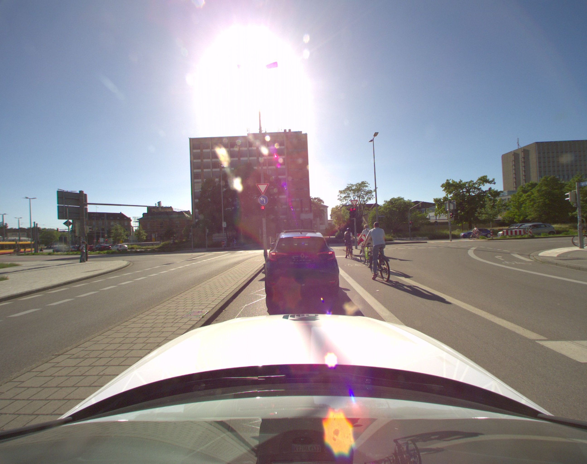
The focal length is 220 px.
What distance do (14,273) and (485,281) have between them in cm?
2368

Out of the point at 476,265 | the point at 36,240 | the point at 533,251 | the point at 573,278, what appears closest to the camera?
the point at 573,278

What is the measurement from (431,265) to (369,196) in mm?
59498

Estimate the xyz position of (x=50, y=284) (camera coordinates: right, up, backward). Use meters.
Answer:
(-9.11, -1.95, -8.09)

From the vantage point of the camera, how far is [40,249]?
5593 cm

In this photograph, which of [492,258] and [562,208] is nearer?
[492,258]

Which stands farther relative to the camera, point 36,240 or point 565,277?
point 36,240

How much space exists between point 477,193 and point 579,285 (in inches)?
2017

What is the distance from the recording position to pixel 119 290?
672 cm

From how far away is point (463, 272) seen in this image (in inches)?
300

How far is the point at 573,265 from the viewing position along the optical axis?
26.2 feet

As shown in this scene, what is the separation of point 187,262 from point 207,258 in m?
1.68

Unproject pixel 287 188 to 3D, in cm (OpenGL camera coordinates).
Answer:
(-350, 1515, -7988)

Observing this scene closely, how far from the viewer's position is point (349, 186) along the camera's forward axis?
66.7 m

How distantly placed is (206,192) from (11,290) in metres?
49.4

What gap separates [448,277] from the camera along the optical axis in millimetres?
6920

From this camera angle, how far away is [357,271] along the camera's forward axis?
8306 mm

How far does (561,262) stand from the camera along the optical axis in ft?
27.9

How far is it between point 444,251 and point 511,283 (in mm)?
8736

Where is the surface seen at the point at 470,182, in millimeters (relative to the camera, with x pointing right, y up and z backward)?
(37150, 10259, -47112)

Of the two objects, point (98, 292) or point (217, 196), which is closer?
point (98, 292)

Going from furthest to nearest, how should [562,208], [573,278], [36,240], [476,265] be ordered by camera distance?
[36,240] → [562,208] → [476,265] → [573,278]

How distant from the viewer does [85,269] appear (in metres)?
13.1
